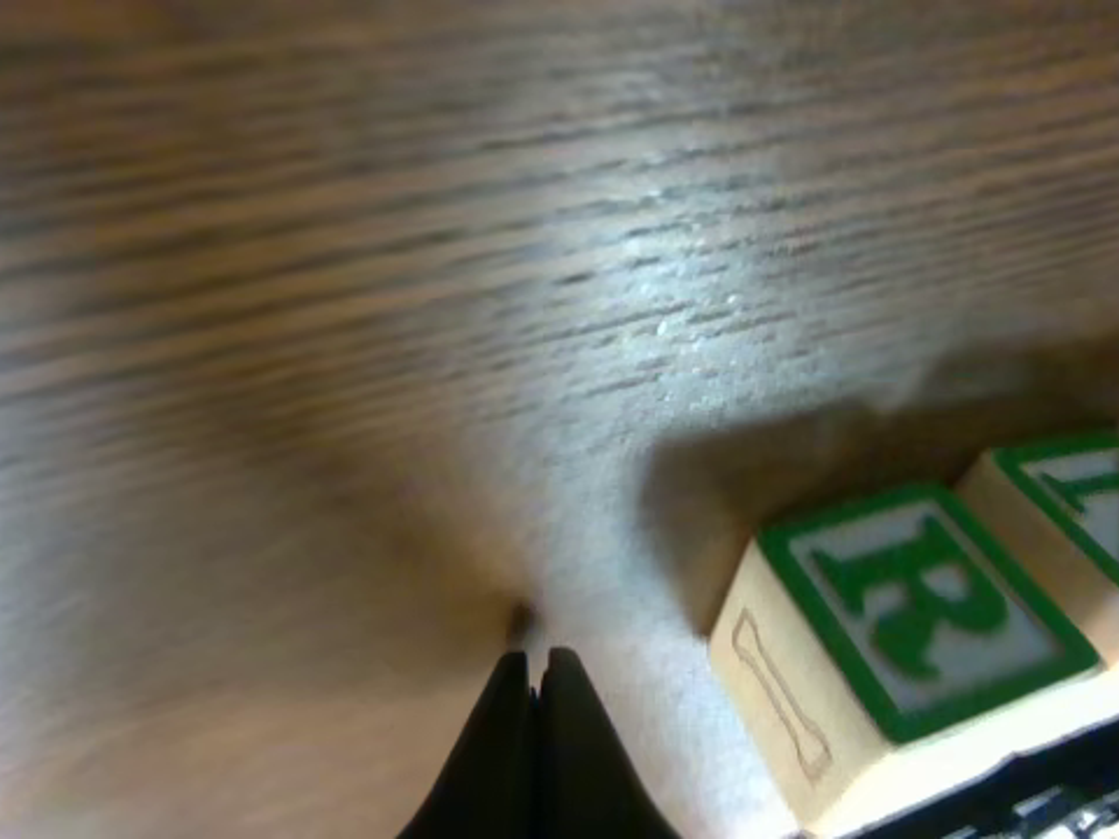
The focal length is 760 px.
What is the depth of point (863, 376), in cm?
8.0
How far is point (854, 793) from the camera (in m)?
0.084
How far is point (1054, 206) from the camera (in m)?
0.072
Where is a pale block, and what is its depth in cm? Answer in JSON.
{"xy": [898, 653], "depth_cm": 8.4}
